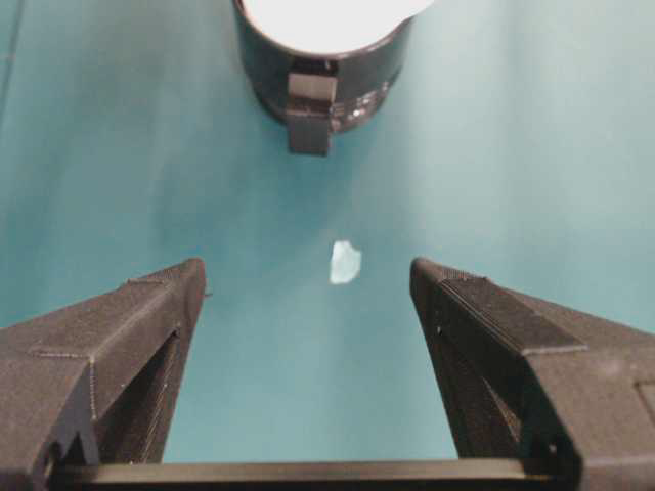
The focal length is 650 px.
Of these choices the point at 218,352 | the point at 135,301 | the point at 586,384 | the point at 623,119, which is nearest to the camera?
the point at 586,384

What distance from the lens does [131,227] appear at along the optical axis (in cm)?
27.4

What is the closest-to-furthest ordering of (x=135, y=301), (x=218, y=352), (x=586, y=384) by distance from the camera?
(x=586, y=384) → (x=135, y=301) → (x=218, y=352)

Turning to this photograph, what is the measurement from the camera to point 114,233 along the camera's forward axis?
0.896 ft

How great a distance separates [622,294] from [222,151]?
18.0 cm

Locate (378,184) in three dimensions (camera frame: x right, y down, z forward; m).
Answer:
(0.027, -0.025, 0.283)

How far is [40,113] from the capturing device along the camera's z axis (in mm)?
291

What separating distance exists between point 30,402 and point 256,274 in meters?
0.191

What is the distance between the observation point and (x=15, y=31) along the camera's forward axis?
0.305 metres

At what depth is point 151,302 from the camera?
0.112m

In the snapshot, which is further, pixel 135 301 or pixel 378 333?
pixel 378 333

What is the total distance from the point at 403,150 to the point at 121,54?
0.138 m

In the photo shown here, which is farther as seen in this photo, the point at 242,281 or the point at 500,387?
the point at 242,281

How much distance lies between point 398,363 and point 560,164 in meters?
0.116

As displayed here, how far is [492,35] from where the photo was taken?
0.309 meters

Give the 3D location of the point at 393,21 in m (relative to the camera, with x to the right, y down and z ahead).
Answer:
(0.027, -0.077, 0.228)

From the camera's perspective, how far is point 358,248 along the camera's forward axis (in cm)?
27.3

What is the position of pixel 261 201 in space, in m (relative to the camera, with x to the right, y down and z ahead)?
(-0.023, -0.017, 0.279)

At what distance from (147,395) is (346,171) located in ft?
0.579

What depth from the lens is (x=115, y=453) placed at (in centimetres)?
11.7

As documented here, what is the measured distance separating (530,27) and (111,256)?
221 mm

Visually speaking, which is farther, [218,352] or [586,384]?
[218,352]

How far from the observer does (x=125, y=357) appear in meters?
0.098
